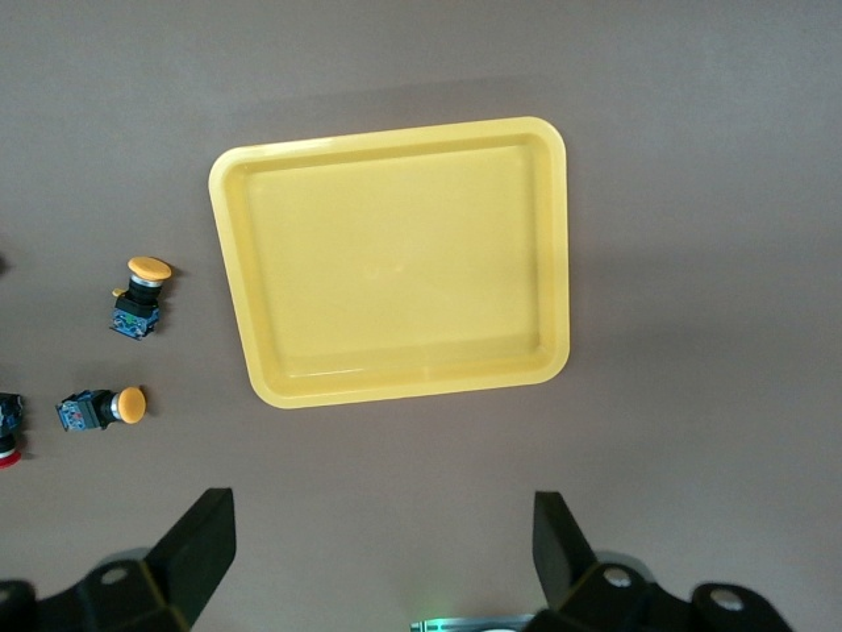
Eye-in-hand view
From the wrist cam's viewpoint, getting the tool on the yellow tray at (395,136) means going up.
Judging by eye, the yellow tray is 47cm from the camera.
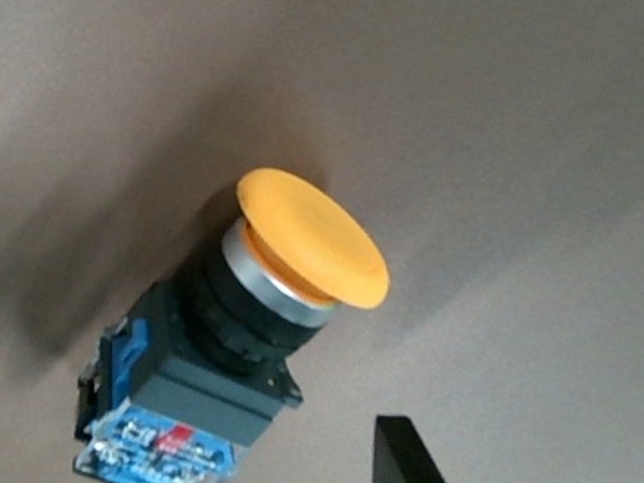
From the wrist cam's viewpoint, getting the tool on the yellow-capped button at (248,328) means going up.
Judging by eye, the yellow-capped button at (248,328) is 14cm from the camera.
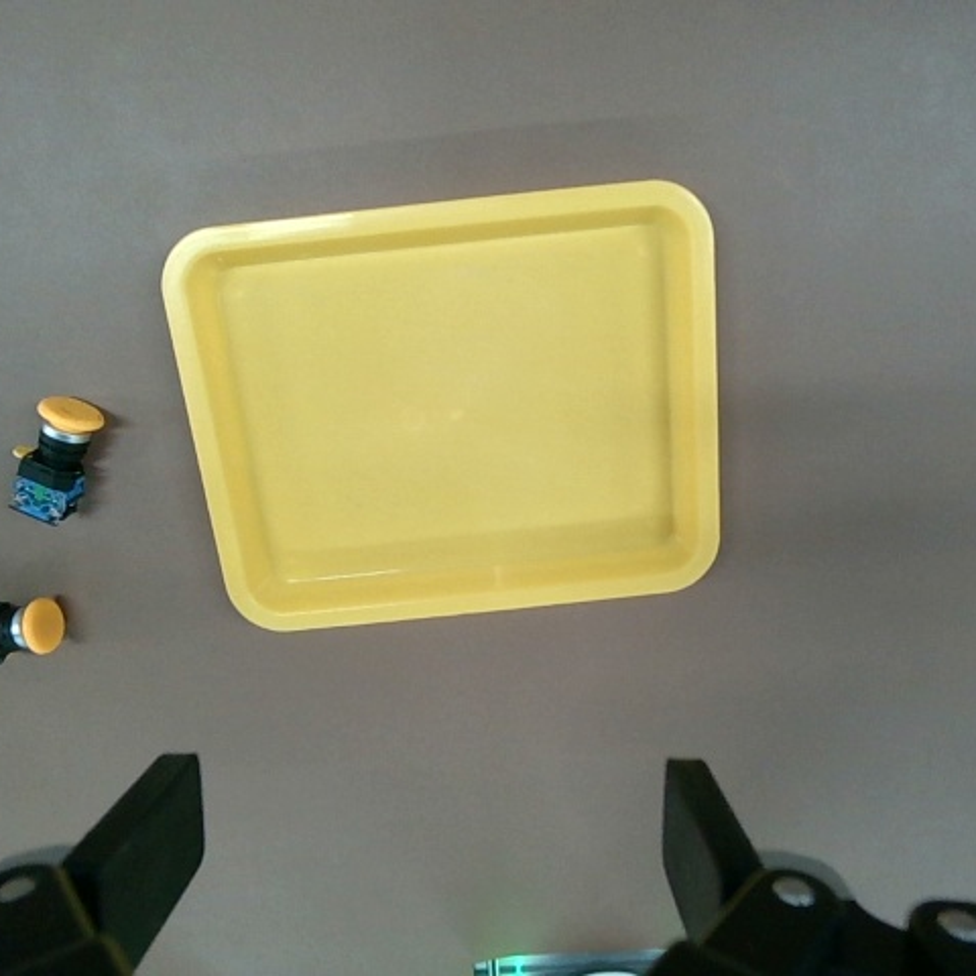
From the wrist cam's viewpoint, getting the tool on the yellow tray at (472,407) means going up.
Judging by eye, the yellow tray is 52cm from the camera.
